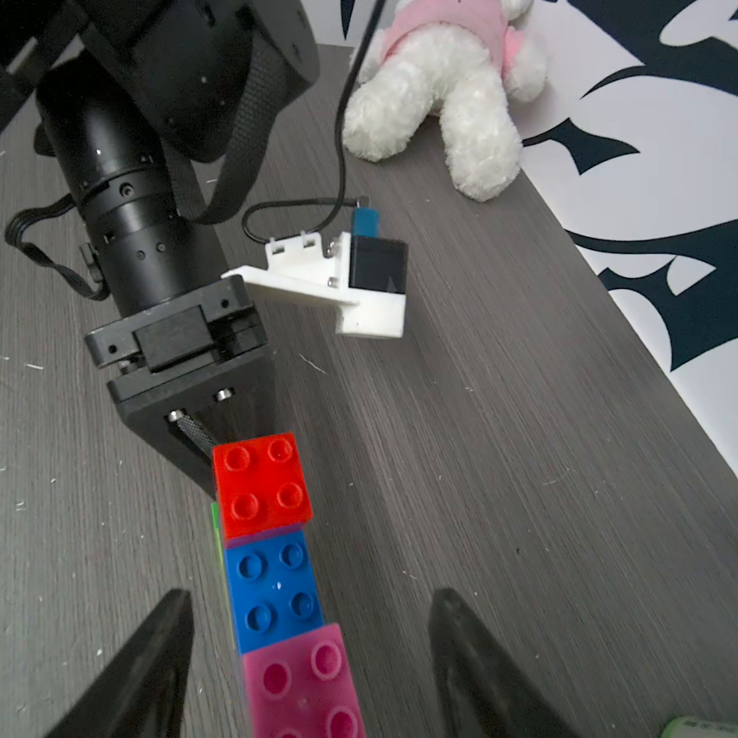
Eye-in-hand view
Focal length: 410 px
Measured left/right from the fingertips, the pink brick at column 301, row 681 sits 0.3 in left.
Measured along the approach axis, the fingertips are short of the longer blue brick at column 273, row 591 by 1.5 in.
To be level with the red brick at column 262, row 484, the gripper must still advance 2.1 in.
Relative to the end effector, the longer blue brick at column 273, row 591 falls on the left.
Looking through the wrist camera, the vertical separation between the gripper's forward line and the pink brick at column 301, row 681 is 1.9 in down.
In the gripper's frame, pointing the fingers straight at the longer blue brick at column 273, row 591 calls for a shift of 0.8 in left and 1.7 in down.
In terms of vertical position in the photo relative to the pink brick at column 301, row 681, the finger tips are further up.
